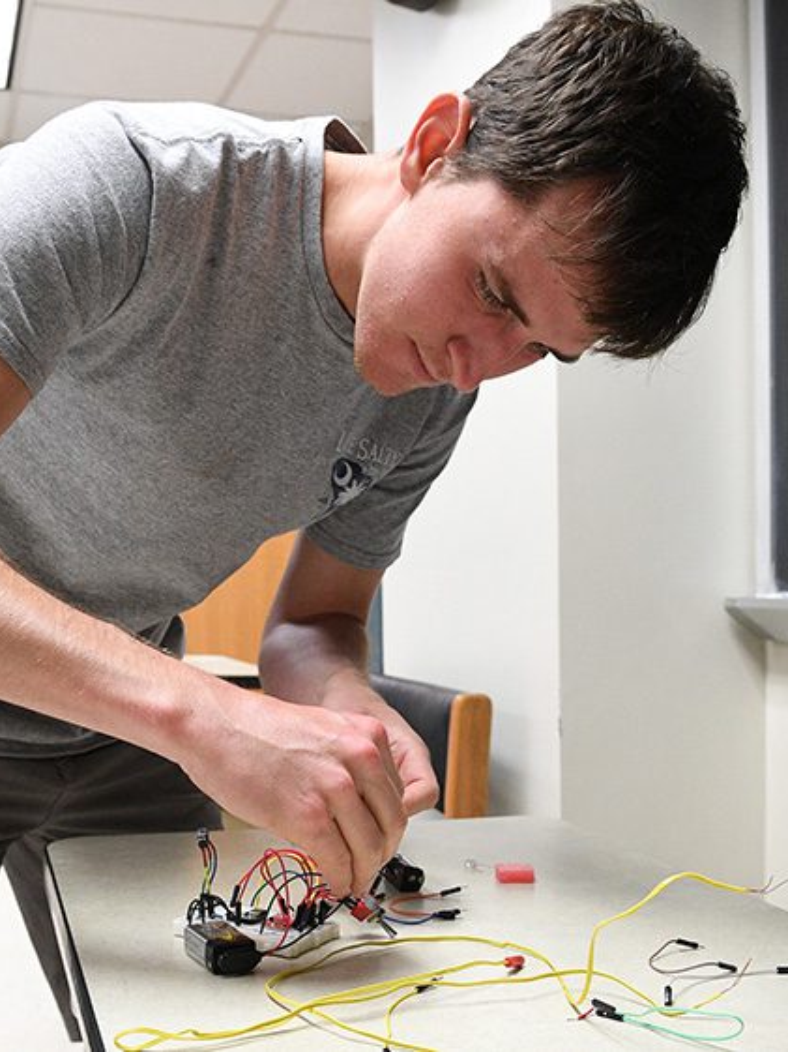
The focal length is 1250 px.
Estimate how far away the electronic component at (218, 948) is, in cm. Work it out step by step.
Endpoints: (185, 925), (255, 970)
True span ≈ 5.1 cm
Span in the image = √((255 − 185)² + (970 − 925)²) = 83 px
Depth = focal length × true span / span in the image = 1250 × 5.1 / 83 = 76.8 cm
